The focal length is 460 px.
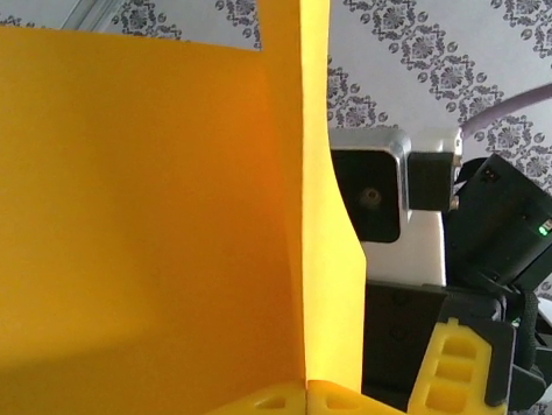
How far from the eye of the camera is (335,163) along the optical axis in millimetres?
176

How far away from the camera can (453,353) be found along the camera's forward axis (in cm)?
14.9

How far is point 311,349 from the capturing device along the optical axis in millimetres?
100

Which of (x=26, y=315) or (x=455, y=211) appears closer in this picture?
(x=26, y=315)

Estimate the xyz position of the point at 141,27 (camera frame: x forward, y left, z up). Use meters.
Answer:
(0.766, 0.215, 0.288)

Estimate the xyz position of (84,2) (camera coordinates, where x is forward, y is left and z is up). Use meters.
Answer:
(0.752, 0.299, 0.319)

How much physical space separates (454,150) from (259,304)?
3.62 inches

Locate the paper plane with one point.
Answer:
[113,211]

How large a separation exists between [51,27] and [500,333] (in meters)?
0.80

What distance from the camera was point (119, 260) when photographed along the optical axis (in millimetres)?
140

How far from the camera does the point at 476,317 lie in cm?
15.7

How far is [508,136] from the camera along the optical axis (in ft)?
2.13

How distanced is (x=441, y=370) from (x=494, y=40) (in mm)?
624

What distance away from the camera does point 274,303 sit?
12.9 cm

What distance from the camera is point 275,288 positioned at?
0.422ft

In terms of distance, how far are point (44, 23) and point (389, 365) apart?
76.2 centimetres

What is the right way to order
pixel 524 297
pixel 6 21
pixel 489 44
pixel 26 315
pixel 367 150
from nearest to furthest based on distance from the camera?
1. pixel 26 315
2. pixel 367 150
3. pixel 524 297
4. pixel 489 44
5. pixel 6 21

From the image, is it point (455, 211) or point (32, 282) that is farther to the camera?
point (455, 211)
